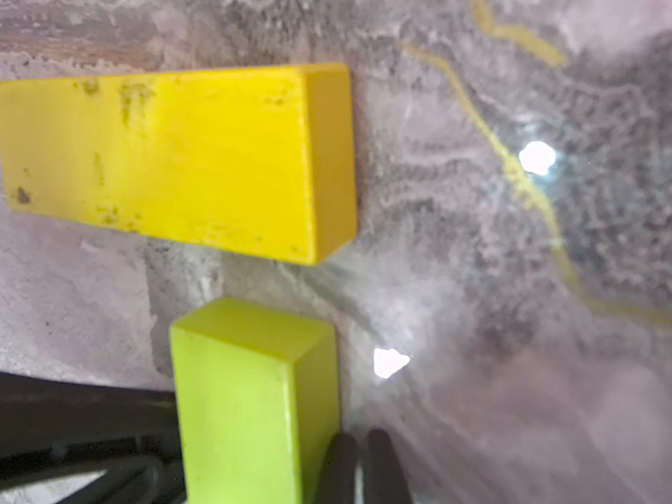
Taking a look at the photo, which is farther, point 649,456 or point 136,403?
point 136,403

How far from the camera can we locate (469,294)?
8.3 cm

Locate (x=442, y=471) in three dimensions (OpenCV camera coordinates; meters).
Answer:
(0.019, 0.036, 0.097)

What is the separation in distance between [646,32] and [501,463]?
0.066 meters

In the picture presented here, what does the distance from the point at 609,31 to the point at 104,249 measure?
12.1cm

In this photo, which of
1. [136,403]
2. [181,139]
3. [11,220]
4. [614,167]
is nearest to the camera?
[614,167]

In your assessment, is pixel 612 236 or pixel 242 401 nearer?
pixel 612 236

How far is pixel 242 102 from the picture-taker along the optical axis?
0.078 metres

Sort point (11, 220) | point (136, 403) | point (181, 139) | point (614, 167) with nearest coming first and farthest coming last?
1. point (614, 167)
2. point (181, 139)
3. point (136, 403)
4. point (11, 220)

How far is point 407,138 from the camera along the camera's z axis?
8.0cm

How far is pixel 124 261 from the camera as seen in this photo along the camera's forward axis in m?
0.130

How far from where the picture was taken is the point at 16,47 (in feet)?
0.428

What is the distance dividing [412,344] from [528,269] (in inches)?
0.98

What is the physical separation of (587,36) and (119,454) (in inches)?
4.32

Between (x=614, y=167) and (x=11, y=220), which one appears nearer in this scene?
(x=614, y=167)

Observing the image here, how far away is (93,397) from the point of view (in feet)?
0.360

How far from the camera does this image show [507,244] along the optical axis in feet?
0.253

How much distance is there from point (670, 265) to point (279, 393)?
0.062m

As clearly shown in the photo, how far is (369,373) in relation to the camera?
9.9 centimetres

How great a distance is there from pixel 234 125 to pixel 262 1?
0.080ft

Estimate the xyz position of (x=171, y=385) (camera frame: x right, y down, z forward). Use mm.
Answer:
(-40, 30, 134)

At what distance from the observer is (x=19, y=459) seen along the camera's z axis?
99 mm

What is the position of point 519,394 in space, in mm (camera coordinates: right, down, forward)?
(29, 20, 84)
